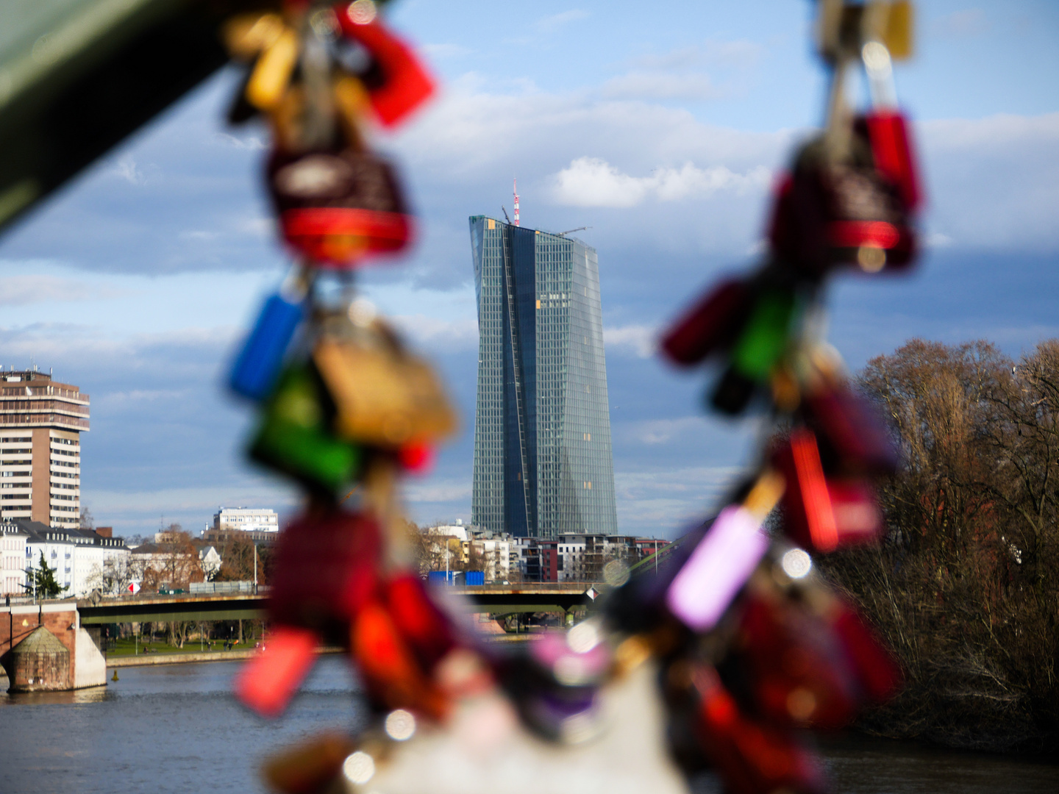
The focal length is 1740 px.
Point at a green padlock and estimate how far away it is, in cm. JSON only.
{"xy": [304, 433], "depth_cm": 57.7}
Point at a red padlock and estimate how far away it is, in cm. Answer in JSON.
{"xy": [339, 206], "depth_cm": 58.4}
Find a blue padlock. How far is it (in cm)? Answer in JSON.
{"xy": [268, 342], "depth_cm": 58.5}
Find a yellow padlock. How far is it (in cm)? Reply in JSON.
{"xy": [273, 71], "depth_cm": 61.2}
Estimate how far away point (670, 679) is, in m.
0.613
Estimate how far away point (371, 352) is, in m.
0.581
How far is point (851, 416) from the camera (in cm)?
59.6
